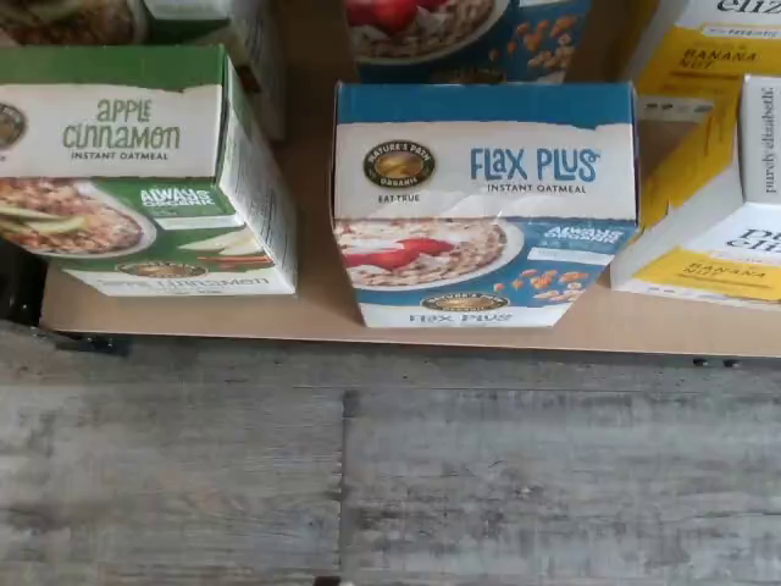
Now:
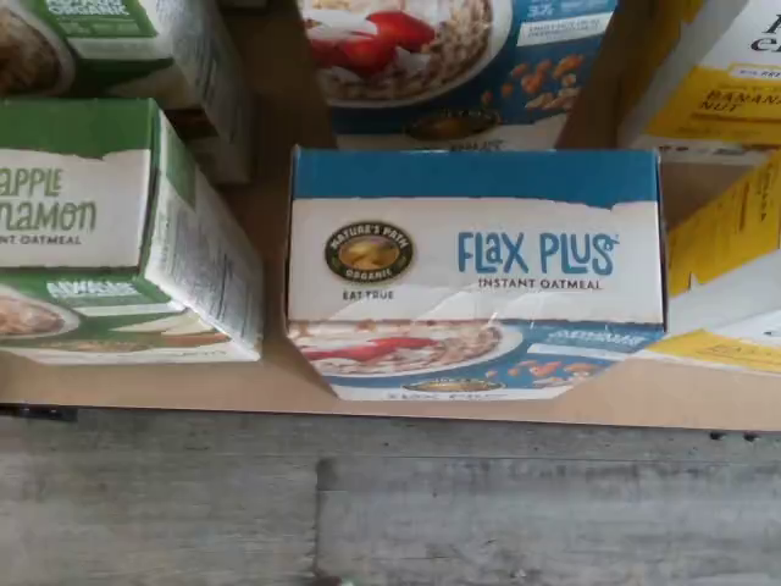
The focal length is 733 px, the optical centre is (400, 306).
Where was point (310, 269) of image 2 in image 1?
[352, 178]
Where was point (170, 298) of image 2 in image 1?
[234, 211]
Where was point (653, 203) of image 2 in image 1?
[629, 124]
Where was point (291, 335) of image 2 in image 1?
[336, 231]
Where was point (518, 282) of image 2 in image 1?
[519, 187]
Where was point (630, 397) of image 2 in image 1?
[621, 326]
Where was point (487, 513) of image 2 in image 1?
[495, 437]
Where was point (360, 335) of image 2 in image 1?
[392, 233]
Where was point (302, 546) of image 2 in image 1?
[330, 465]
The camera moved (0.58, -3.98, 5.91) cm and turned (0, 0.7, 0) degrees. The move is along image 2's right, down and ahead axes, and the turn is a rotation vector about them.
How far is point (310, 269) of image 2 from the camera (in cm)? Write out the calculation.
Same point in image 1: (352, 178)
Lens distortion: small
Without the rotation = (352, 178) rotated by (0, -0.7, 0) degrees = (343, 178)
Disparity in y = 178 - 269 = -91 px
Pixels from centre = 178 - 306 = -128 px
Depth = (focal length * move down - pixels from centre * move ahead) / disparity = (733 * (-3.98) - (-128) * 5.91) / (-91) = (-2917.34 - (-756.48)) / (-91) = -2160.86 / (-91) = 23.7 cm
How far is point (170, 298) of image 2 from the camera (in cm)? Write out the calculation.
Same point in image 1: (234, 211)
Lens distortion: small
Without the rotation = (234, 211) rotated by (0, -0.7, 0) degrees = (225, 211)
Disparity in y = 211 - 298 = -87 px
Pixels from centre = 211 - 306 = -95 px
Depth = (focal length * move down - pixels from centre * move ahead) / disparity = (733 * (-3.98) - (-95) * 5.91) / (-87) = (-2917.34 - (-561.45)) / (-87) = -2355.89 / (-87) = 27.1 cm
